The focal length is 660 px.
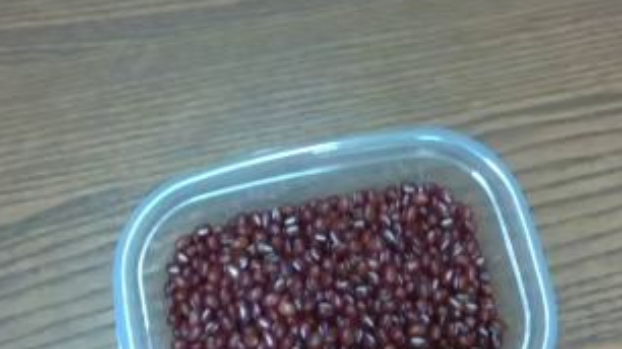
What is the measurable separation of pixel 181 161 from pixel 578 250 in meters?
0.201

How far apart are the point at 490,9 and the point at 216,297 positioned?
215mm

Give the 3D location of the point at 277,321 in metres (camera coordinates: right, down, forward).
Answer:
(-0.014, 0.060, 0.262)

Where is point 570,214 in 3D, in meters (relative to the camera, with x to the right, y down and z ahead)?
(0.128, 0.020, 0.326)

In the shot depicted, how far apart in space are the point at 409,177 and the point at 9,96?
214mm

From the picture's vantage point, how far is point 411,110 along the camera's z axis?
344 millimetres

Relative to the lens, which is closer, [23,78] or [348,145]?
[348,145]

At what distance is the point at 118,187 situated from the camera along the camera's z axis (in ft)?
1.083

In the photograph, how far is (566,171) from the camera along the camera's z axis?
33.4cm

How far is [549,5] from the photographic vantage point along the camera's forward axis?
0.364 meters

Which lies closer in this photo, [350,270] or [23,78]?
[350,270]

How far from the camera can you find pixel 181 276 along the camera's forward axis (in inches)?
10.73

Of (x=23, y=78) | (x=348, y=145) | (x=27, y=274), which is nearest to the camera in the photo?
(x=348, y=145)

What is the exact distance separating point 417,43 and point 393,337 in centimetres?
16.7

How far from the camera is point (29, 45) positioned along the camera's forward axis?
356mm

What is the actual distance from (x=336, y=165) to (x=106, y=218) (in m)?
0.129

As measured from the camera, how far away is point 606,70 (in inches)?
13.86

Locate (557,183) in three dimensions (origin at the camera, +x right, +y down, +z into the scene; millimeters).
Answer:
(123, 5, 331)

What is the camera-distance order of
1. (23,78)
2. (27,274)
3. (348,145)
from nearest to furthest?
(348,145), (27,274), (23,78)

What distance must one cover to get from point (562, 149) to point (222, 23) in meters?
0.188

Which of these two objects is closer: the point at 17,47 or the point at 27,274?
the point at 27,274

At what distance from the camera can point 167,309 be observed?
26.7 cm

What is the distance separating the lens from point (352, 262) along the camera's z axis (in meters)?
0.272
